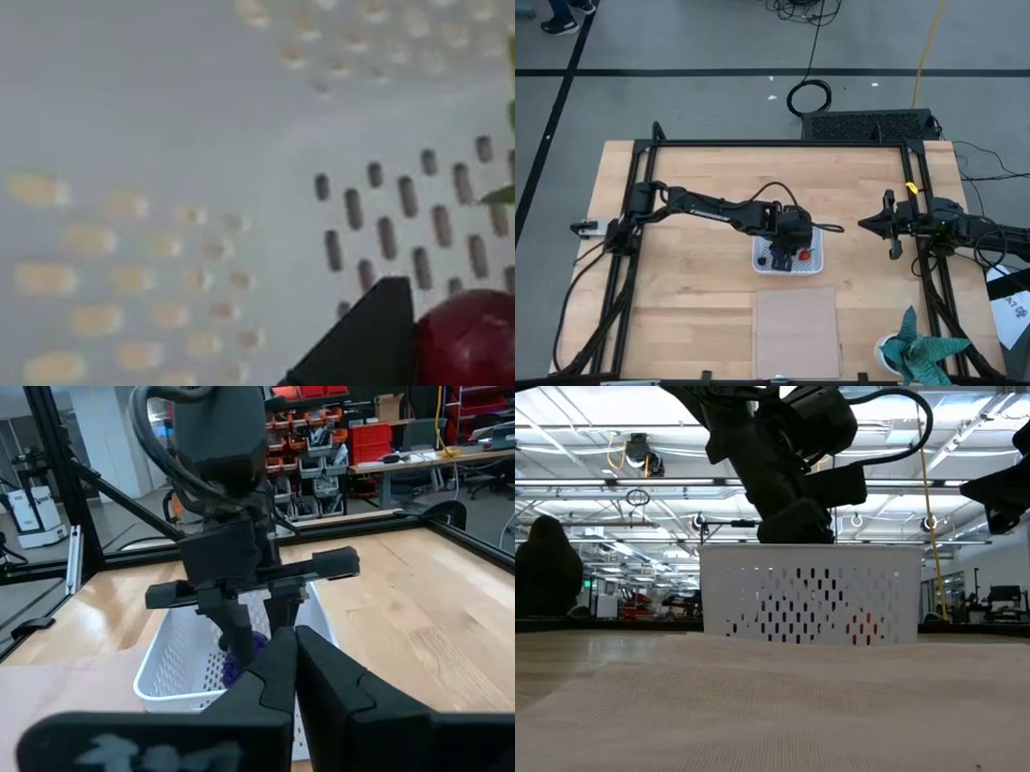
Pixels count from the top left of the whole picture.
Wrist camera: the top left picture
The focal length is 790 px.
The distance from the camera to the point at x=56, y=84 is 100 millimetres.
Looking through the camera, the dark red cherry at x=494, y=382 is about 83 millimetres away.
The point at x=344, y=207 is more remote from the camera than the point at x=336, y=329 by 53 millimetres.
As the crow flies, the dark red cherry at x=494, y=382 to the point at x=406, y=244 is 57 millimetres.
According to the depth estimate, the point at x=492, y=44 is 123 millimetres from the camera.
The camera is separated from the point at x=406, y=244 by 139 millimetres.
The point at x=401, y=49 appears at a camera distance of 125 millimetres.
